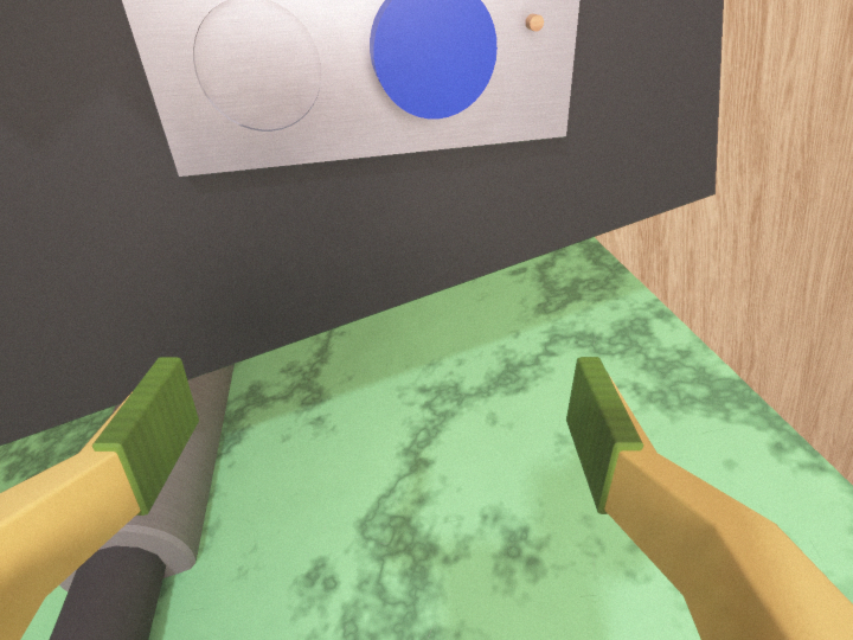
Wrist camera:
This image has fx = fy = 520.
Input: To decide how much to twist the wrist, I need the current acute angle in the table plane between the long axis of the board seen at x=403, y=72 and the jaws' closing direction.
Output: 3°
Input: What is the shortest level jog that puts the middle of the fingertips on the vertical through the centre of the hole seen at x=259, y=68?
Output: 6cm
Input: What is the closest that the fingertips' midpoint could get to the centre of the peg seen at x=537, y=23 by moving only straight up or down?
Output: 10cm
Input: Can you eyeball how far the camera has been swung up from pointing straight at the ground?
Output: 35°
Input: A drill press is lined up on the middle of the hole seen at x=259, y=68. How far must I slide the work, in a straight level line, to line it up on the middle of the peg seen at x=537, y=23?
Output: 11cm
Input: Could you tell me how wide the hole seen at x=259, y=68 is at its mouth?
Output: 5cm
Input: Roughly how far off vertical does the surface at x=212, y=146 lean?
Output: 90°
